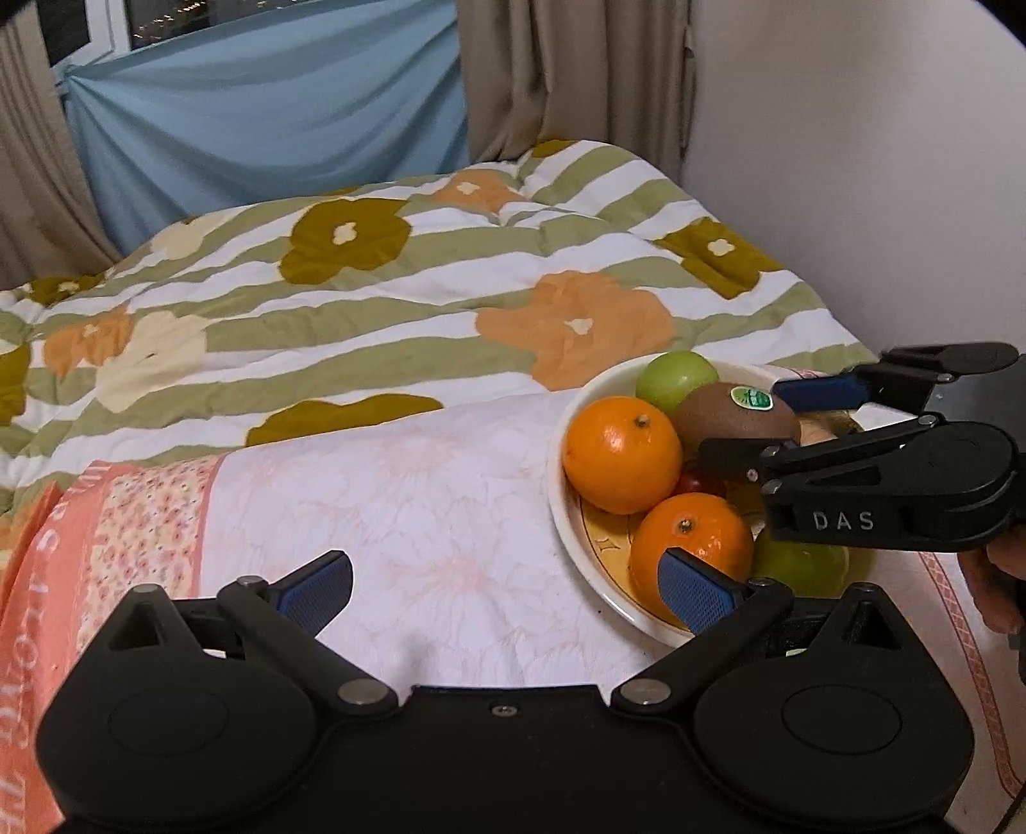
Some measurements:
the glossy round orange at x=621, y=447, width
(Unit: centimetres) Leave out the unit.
6.0
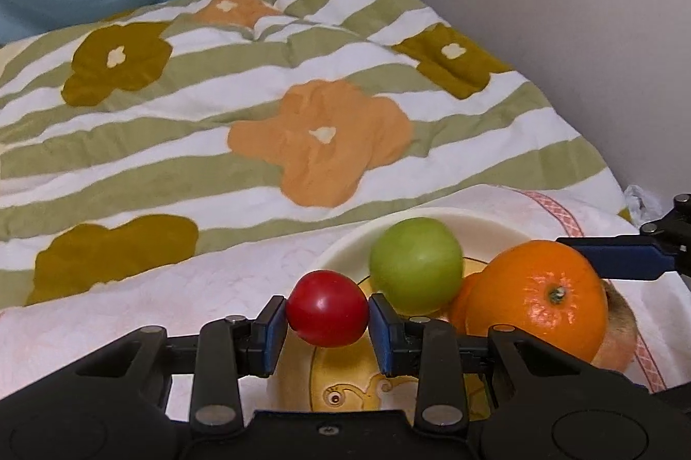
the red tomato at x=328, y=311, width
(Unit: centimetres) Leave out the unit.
3.2
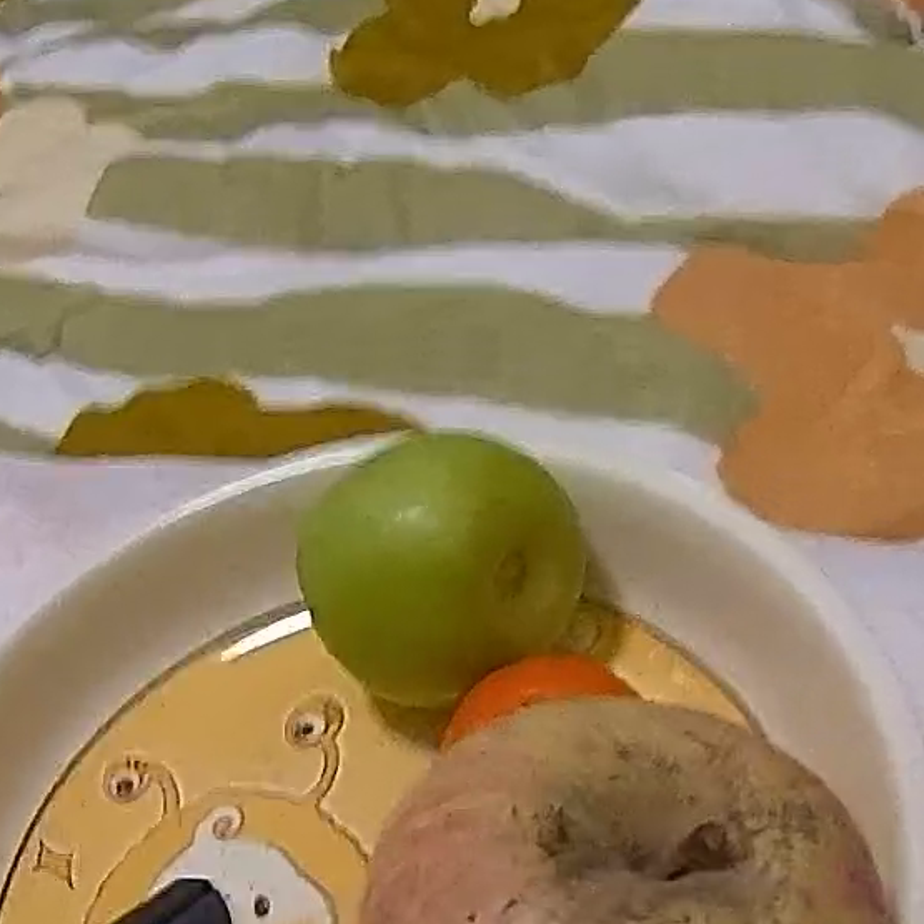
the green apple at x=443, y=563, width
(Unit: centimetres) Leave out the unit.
5.4
